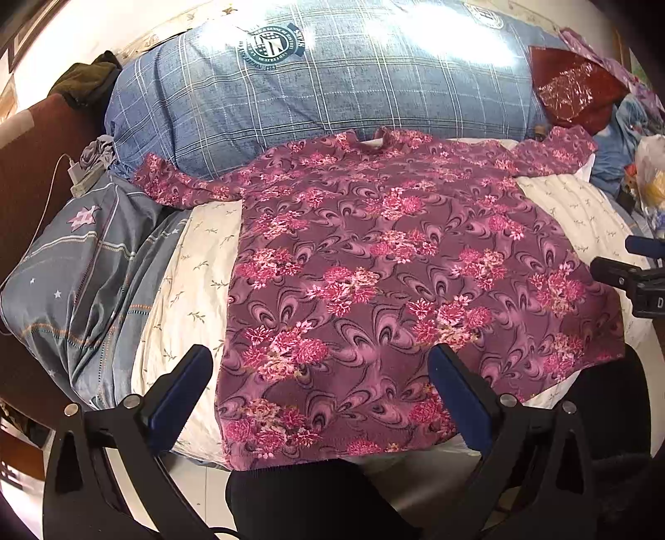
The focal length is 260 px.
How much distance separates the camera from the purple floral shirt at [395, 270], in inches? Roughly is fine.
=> 9in
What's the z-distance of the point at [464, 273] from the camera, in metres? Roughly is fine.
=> 0.22m
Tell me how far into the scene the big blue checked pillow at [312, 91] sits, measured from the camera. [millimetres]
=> 443mm
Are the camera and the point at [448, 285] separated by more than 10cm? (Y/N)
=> Y
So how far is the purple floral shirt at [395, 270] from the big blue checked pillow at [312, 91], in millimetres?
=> 440mm
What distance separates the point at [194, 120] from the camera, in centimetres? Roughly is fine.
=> 45cm
